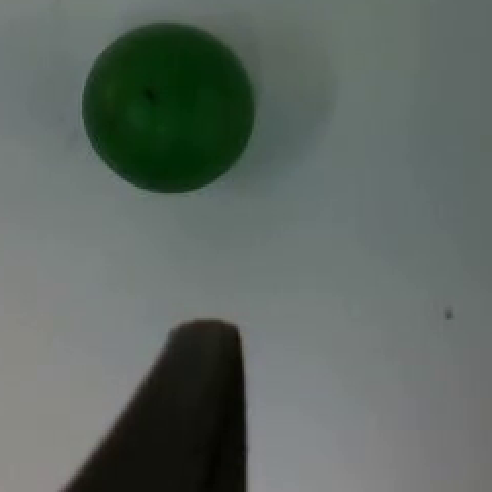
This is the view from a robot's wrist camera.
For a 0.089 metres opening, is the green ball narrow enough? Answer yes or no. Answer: yes
